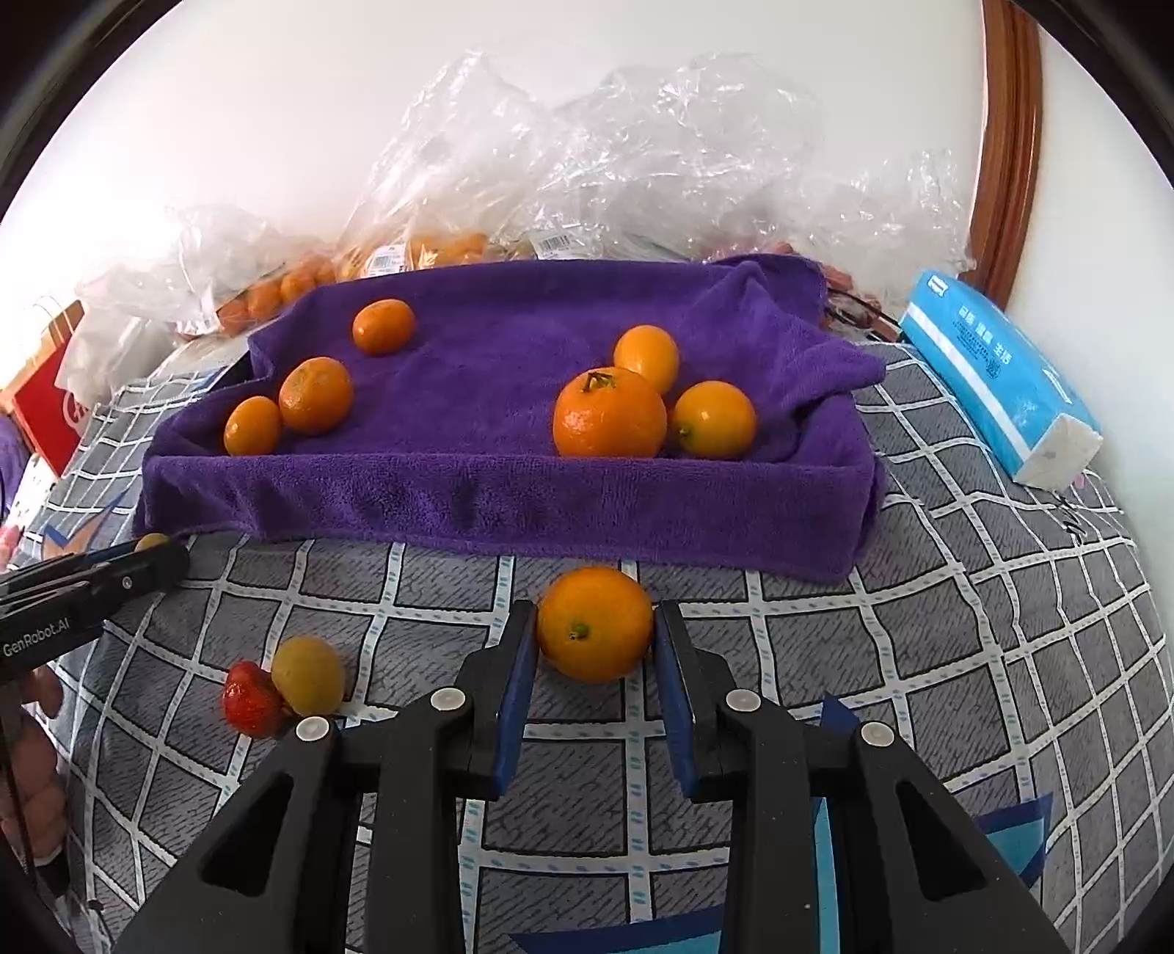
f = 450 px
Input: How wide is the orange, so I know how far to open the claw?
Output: roughly 2.9 centimetres
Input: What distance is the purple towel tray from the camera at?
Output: roughly 14.3 centimetres
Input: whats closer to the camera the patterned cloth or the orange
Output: the orange
